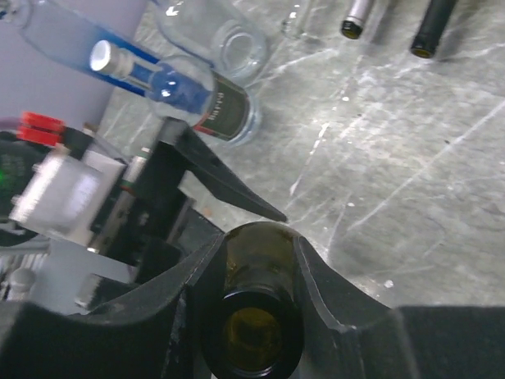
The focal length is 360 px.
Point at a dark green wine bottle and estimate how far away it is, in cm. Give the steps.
Position in the image: (254, 331)
Edge pixels: (215, 306), (297, 306)
Apparent size = 297 - 215 = 82 px
True size ≈ 2.4 cm
Distance from the camera = focal length * true size / apparent size = 360 * 2.4 / 82 = 10.5 cm
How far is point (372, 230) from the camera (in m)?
0.442
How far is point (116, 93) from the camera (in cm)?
76.1
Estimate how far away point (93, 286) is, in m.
0.222
